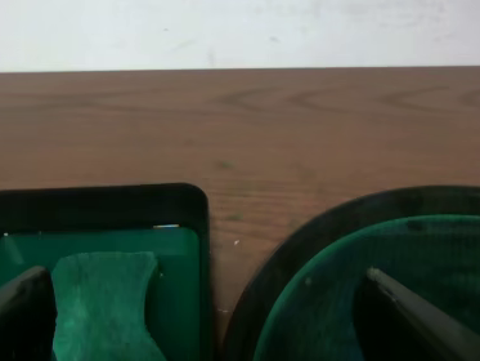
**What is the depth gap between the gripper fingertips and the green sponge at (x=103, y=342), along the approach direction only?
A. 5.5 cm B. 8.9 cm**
B

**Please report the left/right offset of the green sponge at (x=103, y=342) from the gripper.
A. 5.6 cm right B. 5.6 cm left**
B

